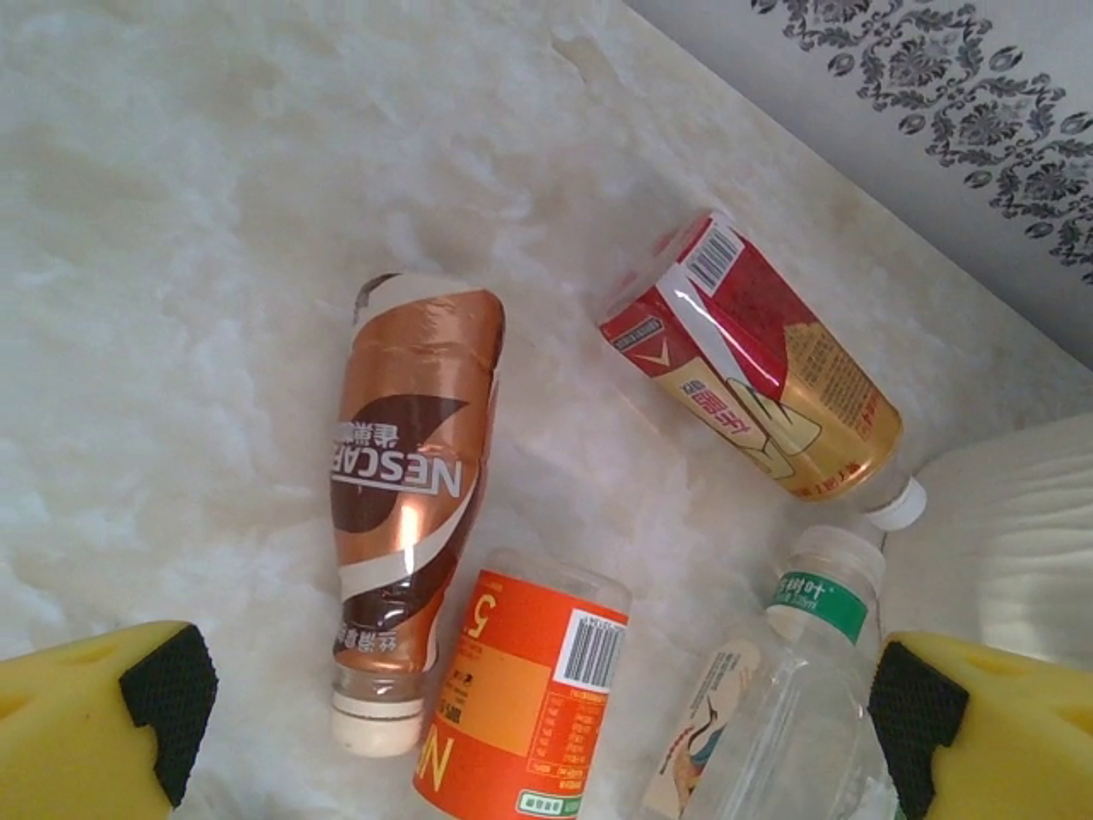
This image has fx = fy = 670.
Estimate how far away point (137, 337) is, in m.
0.249
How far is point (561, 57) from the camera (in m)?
0.362
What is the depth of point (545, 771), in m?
0.212
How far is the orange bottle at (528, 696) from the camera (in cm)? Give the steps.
Real size ≈ 5.6 cm
Edges: (446, 674), (604, 717)
Size in the image = √((604 - 446)² + (717 - 674)²) = 164 px
Depth = focal length × real size / size in the image = 670 × 5.6 / 164 = 22.9 cm
